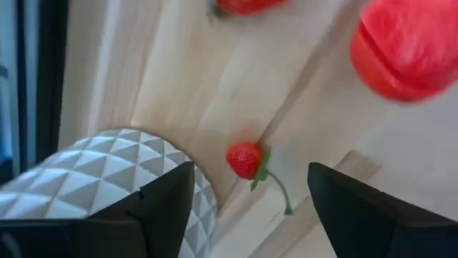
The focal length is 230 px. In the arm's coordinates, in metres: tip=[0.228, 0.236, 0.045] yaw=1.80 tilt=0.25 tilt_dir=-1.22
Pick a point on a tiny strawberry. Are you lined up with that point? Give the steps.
Tiny strawberry: at (244, 159)
Where the gripper would land: (263, 139)
Gap right in the image ≈ -0.008 m
Gap up in the image ≈ -0.007 m
Image right, in the arm's axes = (cos(yaw), sin(yaw)) = (cos(1.80), sin(1.80)) = (-0.227, 0.974)
Image up, in the arm's axes = (-sin(yaw), cos(yaw)) = (-0.974, -0.227)
Move = gap right * image right + gap up * image up = -0.008 * (-0.227, 0.974) + (-0.007) * (-0.974, -0.227) = (0.009, -0.006) m
Goal = tip + move = (0.228, 0.236) + (0.009, -0.006) = (0.237, 0.230) m
Length of the move = sqrt(0.009^2 + (-0.006)^2) = 0.011 m
Lined up (within 0.02 m)? 0.011 < 0.02, so yes
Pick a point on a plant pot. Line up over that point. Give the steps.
Plant pot: at (94, 178)
Where the gripper would land: (263, 139)
Gap right in the image ≈ -0.074 m
Gap up in the image ≈ -0.004 m
Image right, in the arm's axes = (cos(yaw), sin(yaw)) = (cos(1.80), sin(1.80)) = (-0.227, 0.974)
Image up, in the arm's axes = (-sin(yaw), cos(yaw)) = (-0.974, -0.227)
Move = gap right * image right + gap up * image up = -0.074 * (-0.227, 0.974) + (-0.004) * (-0.974, -0.227) = (0.021, -0.071) m
Goal = tip + move = (0.228, 0.236) + (0.021, -0.071) = (0.249, 0.165) m
Length of the move = sqrt(0.021^2 + (-0.071)^2) = 0.074 m
Lined up before the move (within 0.02 m)? 0.074 >= 0.02, so no
